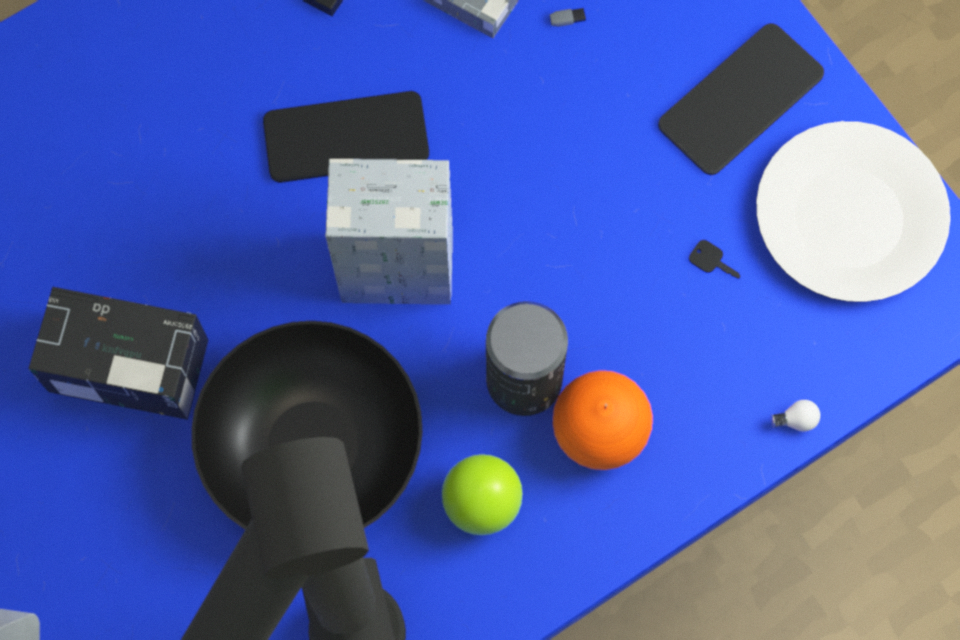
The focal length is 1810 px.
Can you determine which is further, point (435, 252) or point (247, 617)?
point (435, 252)

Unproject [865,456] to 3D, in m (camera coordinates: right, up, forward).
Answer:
(0.479, -0.170, 2.245)

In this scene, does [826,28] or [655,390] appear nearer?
[655,390]

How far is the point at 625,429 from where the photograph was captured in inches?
58.04

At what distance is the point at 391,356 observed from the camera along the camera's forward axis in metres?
1.51

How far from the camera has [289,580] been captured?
1029mm

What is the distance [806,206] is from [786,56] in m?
0.14

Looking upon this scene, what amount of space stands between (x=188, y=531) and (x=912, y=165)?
0.71 meters

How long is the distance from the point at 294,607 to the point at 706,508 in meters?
0.35

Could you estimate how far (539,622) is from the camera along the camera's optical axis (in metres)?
1.50

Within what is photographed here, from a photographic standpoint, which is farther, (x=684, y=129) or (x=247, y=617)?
(x=684, y=129)

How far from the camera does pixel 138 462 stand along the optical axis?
1541 millimetres

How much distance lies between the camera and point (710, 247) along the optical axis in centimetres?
159.4

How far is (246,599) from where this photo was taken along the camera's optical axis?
1039mm

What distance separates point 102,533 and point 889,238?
0.73 metres

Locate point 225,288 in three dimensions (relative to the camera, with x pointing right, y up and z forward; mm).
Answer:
(-224, 28, 1589)

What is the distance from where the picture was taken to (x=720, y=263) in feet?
5.22
